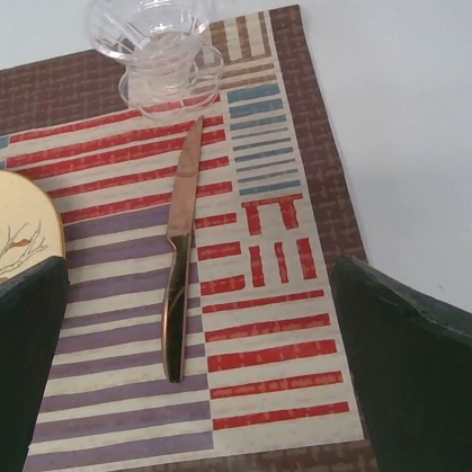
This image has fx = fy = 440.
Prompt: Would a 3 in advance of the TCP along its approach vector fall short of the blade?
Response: yes

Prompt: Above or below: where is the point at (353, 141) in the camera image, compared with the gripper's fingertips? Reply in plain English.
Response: The point at (353, 141) appears above the gripper's fingertips in the camera image.

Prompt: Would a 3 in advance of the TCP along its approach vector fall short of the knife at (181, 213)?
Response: yes

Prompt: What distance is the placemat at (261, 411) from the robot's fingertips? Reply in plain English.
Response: Looks like 6.6 in.

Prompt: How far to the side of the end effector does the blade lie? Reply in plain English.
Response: Should be 0.4 in to the left.

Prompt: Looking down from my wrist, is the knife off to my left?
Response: yes

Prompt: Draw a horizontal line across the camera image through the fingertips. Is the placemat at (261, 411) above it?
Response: No.

